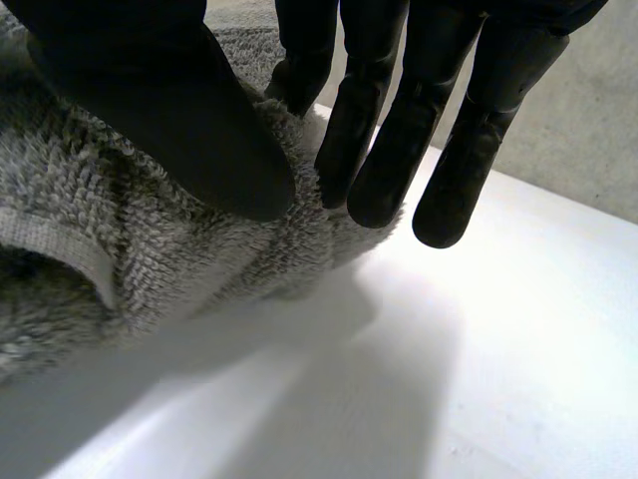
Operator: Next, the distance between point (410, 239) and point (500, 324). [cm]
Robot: Approximately 11.9 cm.
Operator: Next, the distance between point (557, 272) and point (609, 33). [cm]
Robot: Approximately 33.7 cm.
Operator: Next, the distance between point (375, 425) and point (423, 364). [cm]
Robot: Approximately 6.6 cm.
